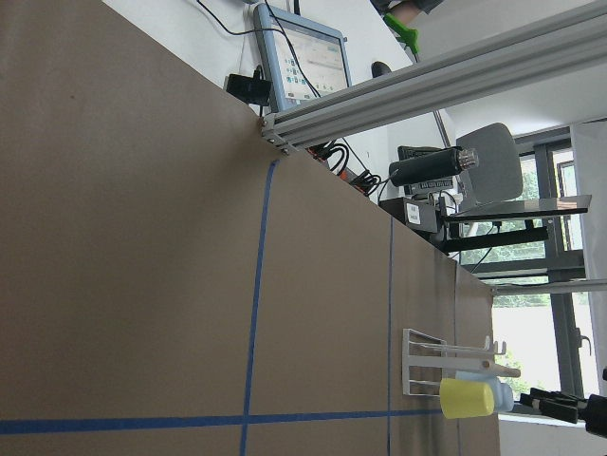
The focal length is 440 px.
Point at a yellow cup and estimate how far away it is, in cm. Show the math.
Location: (465, 398)
Endpoints: (440, 398), (493, 398)
Apparent size = 493 - 440 = 53 px
Actual size ≈ 9.6 cm
Depth = focal length * actual size / apparent size = 440 * 9.6 / 53 = 79.7 cm
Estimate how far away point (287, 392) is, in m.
0.607
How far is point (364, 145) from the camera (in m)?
1.132
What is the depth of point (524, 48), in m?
0.430
